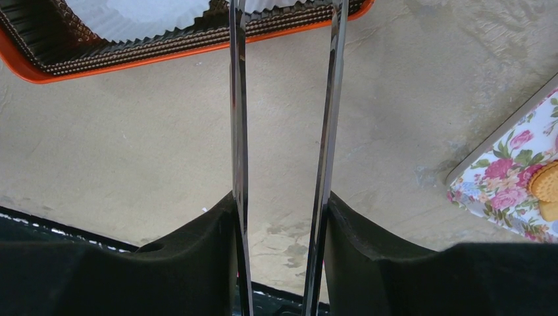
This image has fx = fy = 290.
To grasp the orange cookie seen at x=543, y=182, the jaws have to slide right.
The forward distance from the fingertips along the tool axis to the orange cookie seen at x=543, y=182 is 0.072 metres.
